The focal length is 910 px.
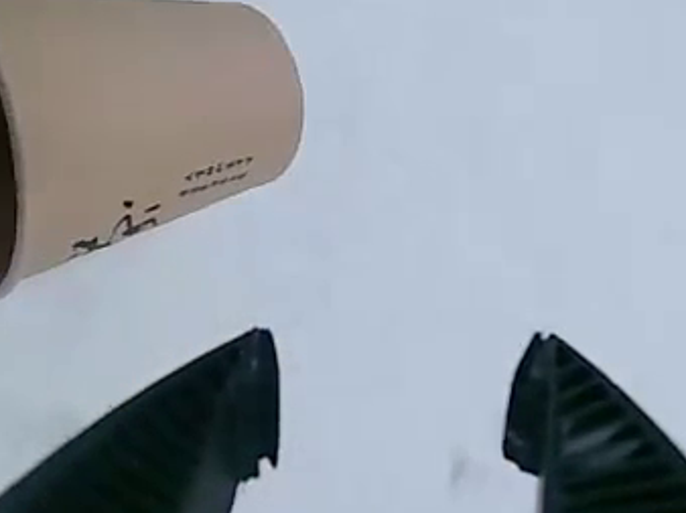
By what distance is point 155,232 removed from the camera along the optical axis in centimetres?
27.4

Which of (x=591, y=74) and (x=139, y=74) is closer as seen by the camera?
(x=139, y=74)

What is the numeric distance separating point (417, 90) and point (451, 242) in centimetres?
5.8

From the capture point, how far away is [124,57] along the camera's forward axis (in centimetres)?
19.9

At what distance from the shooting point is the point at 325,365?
12.11 inches

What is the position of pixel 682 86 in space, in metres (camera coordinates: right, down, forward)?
(0.157, -0.079, 0.424)

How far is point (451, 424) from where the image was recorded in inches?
13.31

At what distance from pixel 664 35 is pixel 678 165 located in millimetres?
60

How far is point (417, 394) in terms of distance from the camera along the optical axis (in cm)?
32.9

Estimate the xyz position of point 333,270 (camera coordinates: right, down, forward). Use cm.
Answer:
(-0.3, 0.5, 31.1)

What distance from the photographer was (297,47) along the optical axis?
30.5cm

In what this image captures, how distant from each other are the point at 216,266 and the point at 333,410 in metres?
0.065

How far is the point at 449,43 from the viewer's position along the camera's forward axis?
34.4 centimetres

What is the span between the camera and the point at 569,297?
376 mm

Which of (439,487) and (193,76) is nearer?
(193,76)

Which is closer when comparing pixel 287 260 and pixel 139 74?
pixel 139 74

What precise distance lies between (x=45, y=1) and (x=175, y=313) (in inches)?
4.34

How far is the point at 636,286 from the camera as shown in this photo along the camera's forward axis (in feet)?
1.314

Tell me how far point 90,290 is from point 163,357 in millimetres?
30

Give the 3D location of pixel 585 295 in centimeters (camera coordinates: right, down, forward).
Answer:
(10.0, 1.6, 38.2)

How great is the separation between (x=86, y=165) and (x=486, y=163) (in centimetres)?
19.6
